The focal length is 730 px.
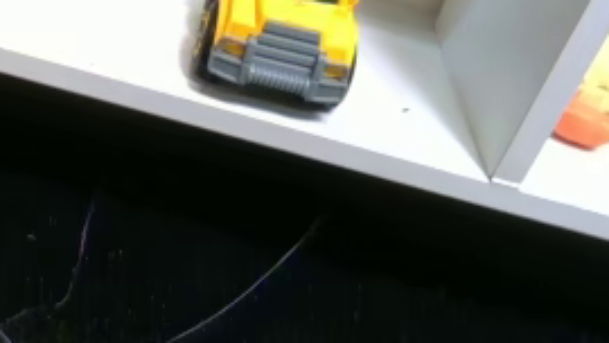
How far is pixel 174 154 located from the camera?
0.432 m

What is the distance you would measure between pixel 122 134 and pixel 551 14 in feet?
0.787

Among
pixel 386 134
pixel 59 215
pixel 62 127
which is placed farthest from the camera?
pixel 62 127

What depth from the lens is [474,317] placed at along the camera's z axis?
395 mm

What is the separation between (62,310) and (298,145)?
123mm

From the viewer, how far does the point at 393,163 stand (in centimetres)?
31.3

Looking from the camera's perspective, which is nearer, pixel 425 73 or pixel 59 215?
pixel 59 215

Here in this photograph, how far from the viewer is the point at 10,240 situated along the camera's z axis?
0.325 m

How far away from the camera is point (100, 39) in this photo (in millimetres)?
314

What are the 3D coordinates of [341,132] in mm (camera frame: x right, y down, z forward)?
(14, -16, 313)

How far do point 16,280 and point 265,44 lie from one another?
5.86 inches

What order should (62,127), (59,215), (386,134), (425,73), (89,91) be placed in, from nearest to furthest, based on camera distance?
(89,91) → (386,134) → (59,215) → (425,73) → (62,127)

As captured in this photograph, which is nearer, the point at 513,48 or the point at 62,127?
the point at 513,48

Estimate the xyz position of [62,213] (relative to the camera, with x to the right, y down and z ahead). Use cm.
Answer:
(-12.2, 2.1, 35.5)

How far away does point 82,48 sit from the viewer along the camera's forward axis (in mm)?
304

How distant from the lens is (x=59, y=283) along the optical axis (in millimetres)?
314

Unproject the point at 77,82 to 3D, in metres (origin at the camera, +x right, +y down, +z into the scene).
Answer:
(-0.094, -0.037, 0.293)

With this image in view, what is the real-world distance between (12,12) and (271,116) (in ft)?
0.411

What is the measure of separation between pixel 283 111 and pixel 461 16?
0.153m

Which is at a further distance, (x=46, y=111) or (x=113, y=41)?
(x=46, y=111)

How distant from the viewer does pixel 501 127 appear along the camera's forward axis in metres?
0.325

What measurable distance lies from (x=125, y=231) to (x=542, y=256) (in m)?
0.251

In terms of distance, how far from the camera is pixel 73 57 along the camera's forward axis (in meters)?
0.294
